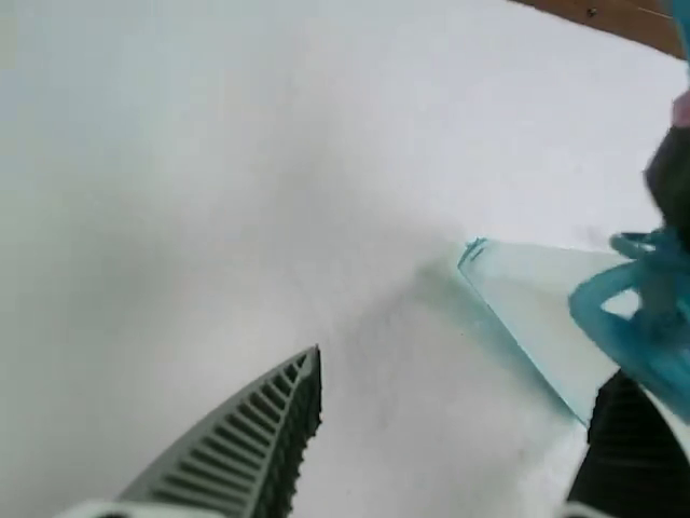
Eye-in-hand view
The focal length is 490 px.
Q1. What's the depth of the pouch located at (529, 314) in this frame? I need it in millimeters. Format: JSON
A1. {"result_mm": 311}

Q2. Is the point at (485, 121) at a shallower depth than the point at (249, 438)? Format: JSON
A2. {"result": false}

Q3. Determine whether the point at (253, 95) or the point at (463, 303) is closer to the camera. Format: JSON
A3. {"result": "point at (463, 303)"}

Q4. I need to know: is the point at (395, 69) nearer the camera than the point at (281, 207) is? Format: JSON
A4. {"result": false}

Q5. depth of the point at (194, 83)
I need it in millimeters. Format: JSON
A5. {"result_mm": 382}

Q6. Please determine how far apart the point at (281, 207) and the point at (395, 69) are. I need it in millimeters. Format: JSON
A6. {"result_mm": 154}

